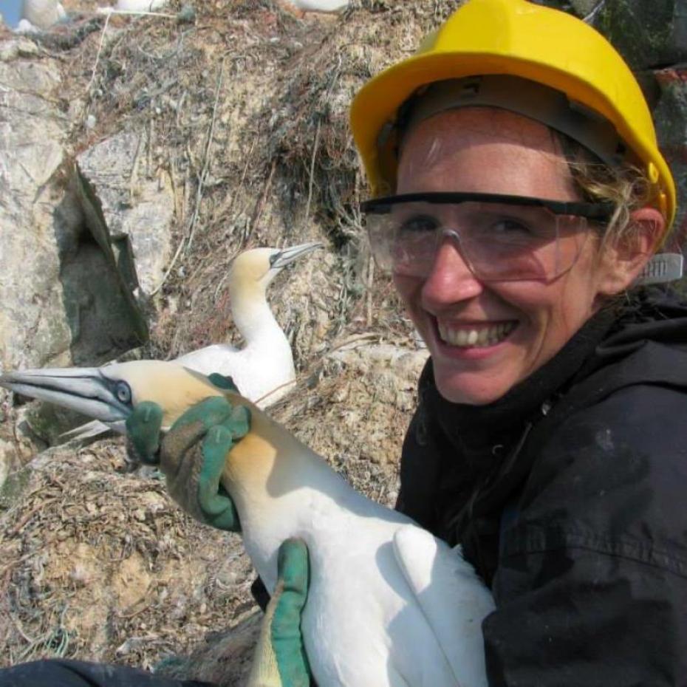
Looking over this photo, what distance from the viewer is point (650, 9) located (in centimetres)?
281

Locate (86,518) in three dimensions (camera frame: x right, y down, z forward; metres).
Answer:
(-1.05, 0.71, 3.45)

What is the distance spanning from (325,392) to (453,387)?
283 cm

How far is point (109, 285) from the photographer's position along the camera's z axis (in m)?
8.08

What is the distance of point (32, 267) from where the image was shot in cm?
793

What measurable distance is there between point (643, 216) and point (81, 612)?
2636 mm

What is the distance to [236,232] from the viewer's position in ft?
21.2

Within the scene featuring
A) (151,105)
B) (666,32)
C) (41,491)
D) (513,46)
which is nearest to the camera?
(513,46)

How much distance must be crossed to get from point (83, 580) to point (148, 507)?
1.28 feet

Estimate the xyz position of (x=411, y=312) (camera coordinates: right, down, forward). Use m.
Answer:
(0.11, -0.05, 1.43)

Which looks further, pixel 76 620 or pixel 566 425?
pixel 76 620

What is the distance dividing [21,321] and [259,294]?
3573 millimetres

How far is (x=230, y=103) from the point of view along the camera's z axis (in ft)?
23.0

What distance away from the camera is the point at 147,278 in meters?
6.80

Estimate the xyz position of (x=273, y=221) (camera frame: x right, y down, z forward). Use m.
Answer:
(-0.51, -0.90, 6.21)

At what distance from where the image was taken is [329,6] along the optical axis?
8523 millimetres

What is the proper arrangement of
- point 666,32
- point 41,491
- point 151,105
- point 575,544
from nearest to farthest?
point 575,544, point 666,32, point 41,491, point 151,105

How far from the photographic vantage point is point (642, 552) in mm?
968

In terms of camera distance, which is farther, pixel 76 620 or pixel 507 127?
pixel 76 620

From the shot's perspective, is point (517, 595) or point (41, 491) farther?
point (41, 491)

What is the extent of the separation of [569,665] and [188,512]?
892 millimetres

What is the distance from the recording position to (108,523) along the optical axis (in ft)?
11.3

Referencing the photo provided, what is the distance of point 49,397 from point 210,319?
14.1ft
